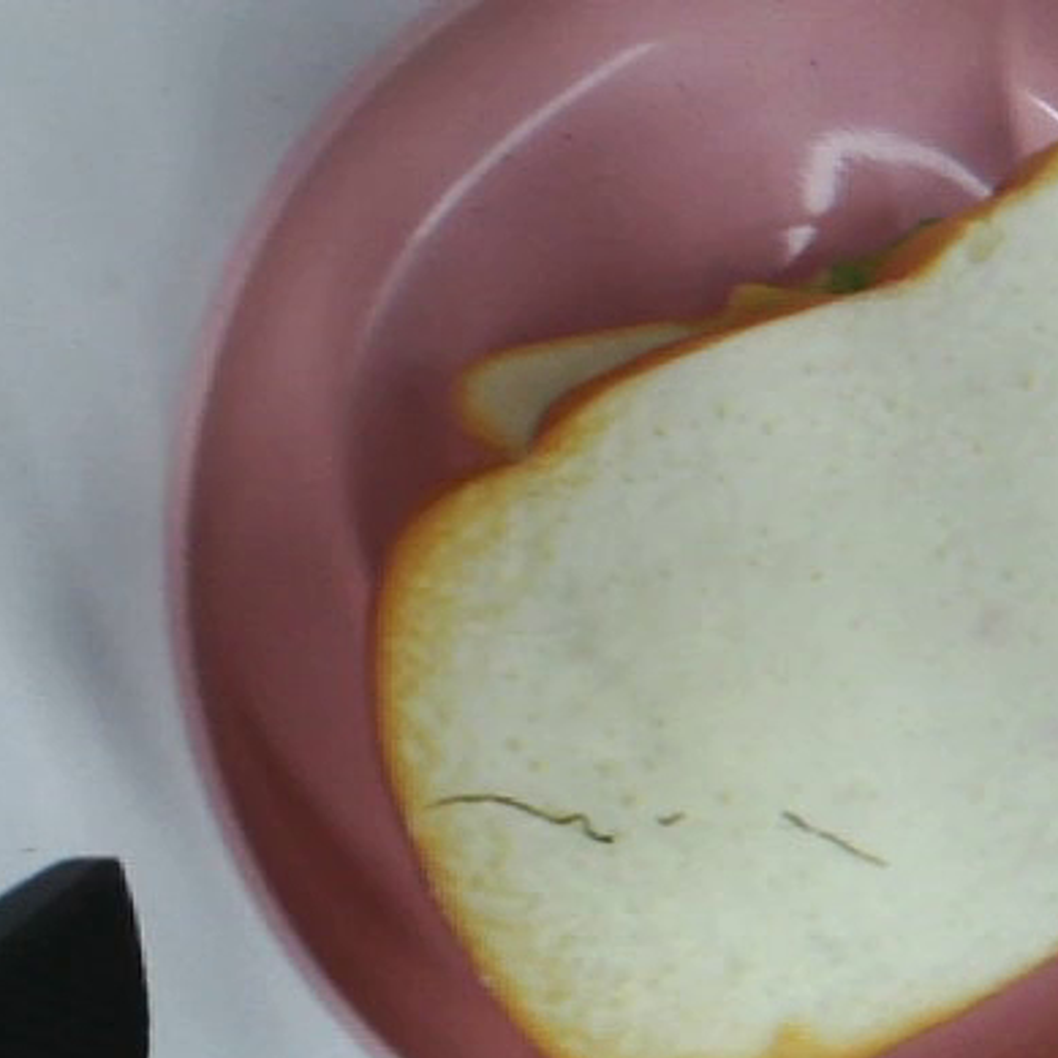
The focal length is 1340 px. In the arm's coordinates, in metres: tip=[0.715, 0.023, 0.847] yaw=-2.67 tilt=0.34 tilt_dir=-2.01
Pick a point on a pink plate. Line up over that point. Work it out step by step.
Pink plate: at (556, 164)
Spot straight below the gripper: (534, 749)
Error right in the picture: about 0.011 m
Error up in the picture: about 0.084 m
Picture right, in the arm's axes = (cos(yaw), sin(yaw)) = (cos(-2.67), sin(-2.67)) = (-0.891, -0.454)
Picture up, in the arm's axes = (-sin(yaw), cos(yaw)) = (0.454, -0.891)
Move = error right * picture right + error up * picture up = 0.011 * (-0.891, -0.454) + 0.084 * (0.454, -0.891) = (0.028, -0.080) m
Target = tip + move = (0.715, 0.023) + (0.028, -0.080) = (0.743, -0.057) m
Length of the move = sqrt(0.028^2 + (-0.080)^2) = 0.085 m
Already lined up (within 0.02 m)? 0.085 >= 0.02, so no
